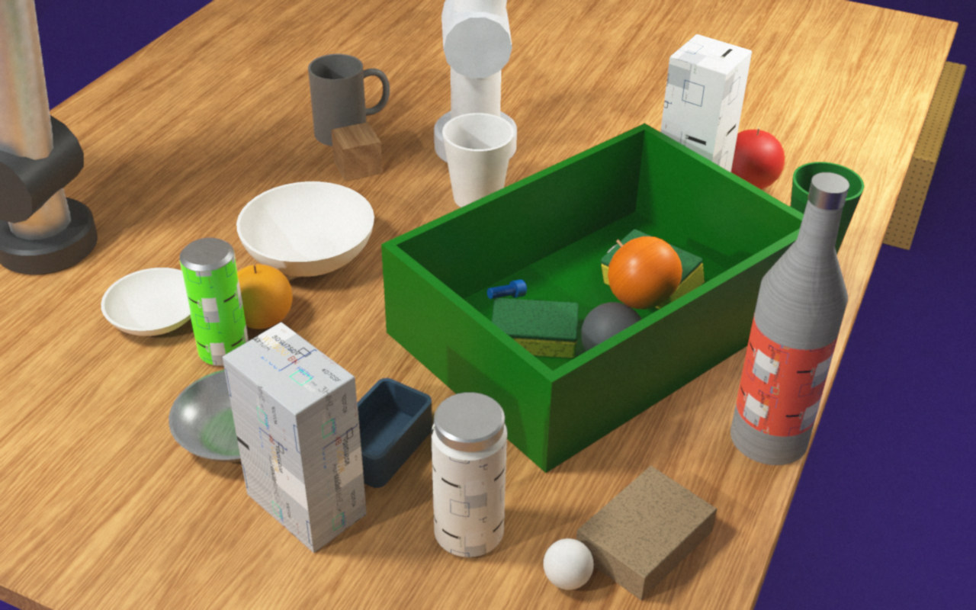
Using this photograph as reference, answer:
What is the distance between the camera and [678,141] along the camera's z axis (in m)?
1.375

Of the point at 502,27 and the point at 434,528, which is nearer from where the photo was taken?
the point at 434,528

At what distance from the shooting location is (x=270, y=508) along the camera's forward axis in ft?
3.486

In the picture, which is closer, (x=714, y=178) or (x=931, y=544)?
(x=714, y=178)

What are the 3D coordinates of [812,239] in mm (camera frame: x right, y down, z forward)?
(273, -55, 982)

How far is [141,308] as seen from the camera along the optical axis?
4.218 feet

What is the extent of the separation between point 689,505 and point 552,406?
0.494 ft

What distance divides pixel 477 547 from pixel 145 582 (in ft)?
0.949

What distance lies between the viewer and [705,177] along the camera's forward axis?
51.85 inches

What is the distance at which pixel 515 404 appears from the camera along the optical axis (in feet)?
3.624

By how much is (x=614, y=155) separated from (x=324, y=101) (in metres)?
0.400

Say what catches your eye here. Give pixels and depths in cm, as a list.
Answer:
- bowl (147, 302): 129.4 cm
- tray (391, 428): 115.2 cm

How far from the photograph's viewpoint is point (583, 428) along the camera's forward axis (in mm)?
1116

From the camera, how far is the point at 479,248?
127.8 centimetres

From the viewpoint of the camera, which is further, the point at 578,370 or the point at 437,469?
the point at 578,370

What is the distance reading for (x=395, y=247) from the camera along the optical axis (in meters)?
1.185

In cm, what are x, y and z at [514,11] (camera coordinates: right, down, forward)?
(4.2, -46.8, 186.2)

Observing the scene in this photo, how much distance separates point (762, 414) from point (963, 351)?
1415mm
